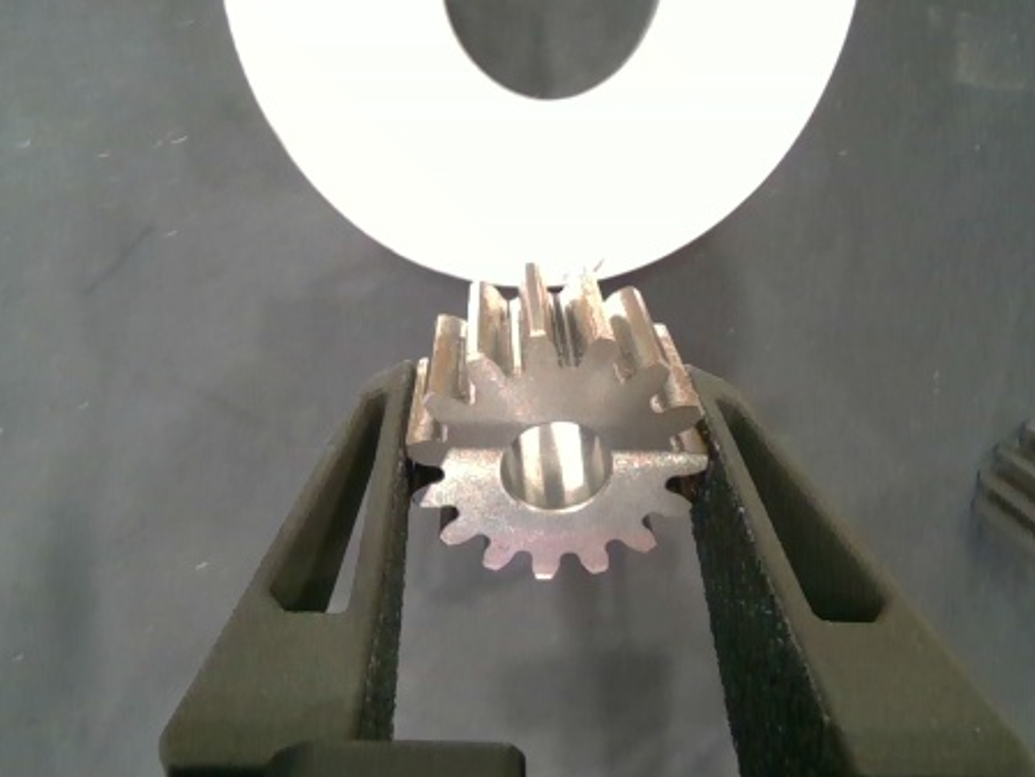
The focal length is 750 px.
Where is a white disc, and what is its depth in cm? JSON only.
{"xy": [494, 180], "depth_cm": 18.2}
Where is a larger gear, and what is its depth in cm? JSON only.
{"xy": [556, 411], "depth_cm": 10.1}
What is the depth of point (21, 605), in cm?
22.7
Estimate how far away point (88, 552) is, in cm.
22.1
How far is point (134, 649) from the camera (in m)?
0.237
